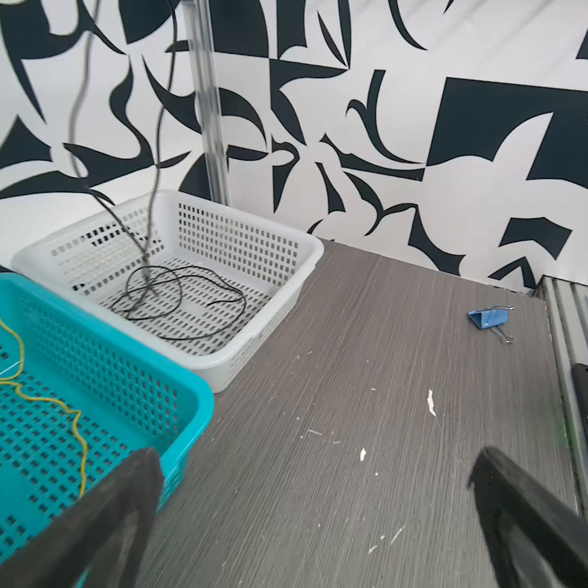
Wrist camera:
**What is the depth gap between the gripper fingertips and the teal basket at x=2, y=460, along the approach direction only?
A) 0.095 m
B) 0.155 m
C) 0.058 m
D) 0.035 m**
B) 0.155 m

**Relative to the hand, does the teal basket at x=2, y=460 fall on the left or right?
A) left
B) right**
A) left

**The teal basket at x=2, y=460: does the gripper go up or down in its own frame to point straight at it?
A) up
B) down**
B) down

